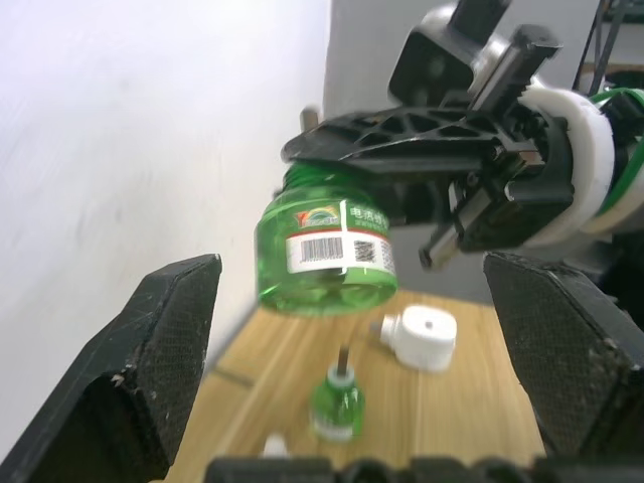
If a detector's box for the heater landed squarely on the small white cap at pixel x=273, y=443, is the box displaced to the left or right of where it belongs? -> left
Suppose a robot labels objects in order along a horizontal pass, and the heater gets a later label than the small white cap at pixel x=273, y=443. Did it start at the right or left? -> left
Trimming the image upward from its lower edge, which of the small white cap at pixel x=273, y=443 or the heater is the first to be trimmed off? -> the small white cap
